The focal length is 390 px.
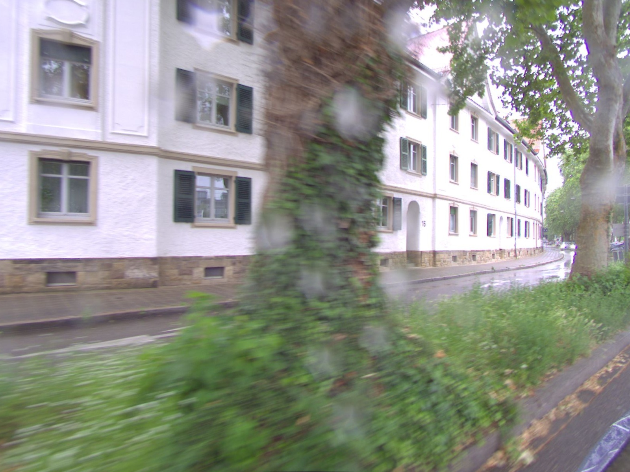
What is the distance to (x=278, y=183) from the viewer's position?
2.96 metres

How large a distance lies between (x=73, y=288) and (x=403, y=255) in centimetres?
1389

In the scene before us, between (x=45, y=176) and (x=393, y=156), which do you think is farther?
(x=393, y=156)

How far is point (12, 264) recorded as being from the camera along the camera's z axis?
960 centimetres

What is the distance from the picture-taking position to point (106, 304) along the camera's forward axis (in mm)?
8418

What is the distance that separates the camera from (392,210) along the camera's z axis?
60.9 ft

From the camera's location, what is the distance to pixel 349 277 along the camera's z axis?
1464 cm

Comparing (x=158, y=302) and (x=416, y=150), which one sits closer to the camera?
(x=158, y=302)

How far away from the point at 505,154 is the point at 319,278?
23.5 metres

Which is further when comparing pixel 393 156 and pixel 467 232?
pixel 467 232

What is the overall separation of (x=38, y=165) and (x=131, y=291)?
3928 mm

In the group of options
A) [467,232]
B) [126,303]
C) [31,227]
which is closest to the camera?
[126,303]

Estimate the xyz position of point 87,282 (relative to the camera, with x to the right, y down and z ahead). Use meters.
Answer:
(-6.01, 1.17, 10.26)

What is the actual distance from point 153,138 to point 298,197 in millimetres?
9518

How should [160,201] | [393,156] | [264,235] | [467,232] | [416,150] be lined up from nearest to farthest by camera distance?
[264,235] → [160,201] → [393,156] → [416,150] → [467,232]

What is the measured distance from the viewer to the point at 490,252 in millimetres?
27662

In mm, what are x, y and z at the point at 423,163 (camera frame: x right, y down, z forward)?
(5698, -3634, 20460)

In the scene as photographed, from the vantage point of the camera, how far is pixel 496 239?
28792mm

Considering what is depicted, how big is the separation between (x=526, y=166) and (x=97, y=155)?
122 ft

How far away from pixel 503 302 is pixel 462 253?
52.9 ft

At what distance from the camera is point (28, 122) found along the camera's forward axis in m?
9.76

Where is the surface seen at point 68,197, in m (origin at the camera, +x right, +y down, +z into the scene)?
(-6.77, -1.03, 10.66)

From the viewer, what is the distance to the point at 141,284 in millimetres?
10807
